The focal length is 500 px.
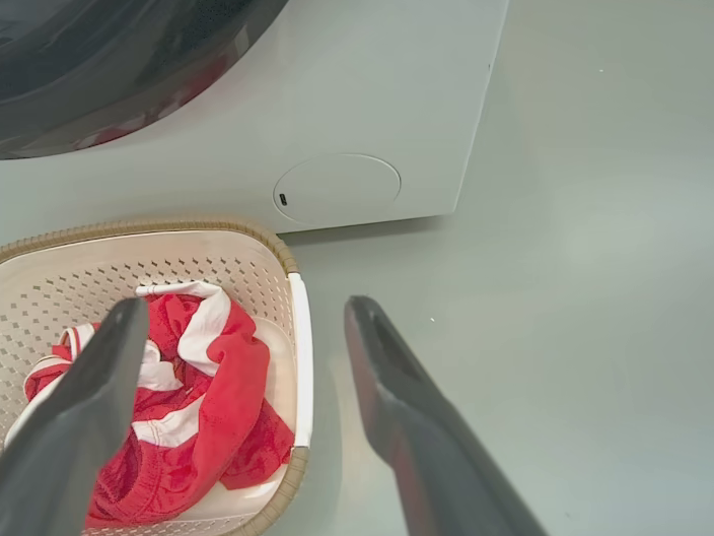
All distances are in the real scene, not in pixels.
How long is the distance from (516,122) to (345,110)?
267 millimetres

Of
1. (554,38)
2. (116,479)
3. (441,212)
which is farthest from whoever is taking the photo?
(554,38)

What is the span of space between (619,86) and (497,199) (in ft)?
0.62

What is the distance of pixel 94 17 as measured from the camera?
245mm

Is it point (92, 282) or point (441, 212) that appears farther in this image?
point (441, 212)

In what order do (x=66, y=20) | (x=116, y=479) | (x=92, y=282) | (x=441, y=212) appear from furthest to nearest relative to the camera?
(x=441, y=212) > (x=92, y=282) > (x=116, y=479) > (x=66, y=20)

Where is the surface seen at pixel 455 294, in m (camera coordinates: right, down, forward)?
(0.087, 0.025, 0.471)

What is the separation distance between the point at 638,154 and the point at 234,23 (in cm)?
42.5

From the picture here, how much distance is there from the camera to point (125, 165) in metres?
0.37

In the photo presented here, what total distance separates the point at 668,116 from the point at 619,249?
166 mm

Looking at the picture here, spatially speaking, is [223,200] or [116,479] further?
[223,200]

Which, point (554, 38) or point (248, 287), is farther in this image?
point (554, 38)

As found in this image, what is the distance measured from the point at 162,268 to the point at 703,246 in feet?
1.51

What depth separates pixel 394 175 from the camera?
0.43m

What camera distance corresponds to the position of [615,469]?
0.39m

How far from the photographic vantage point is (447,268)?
0.48 meters

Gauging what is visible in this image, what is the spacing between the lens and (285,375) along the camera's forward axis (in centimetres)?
41.6

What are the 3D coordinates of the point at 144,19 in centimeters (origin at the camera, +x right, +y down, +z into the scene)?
(-10.8, -12.7, 24.8)

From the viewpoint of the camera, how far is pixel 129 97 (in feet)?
0.92

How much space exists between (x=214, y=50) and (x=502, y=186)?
1.106 feet

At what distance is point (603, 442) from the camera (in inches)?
15.82

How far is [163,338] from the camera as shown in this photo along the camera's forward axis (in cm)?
40.8

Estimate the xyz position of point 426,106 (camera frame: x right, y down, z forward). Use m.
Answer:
(0.047, -0.112, 0.370)
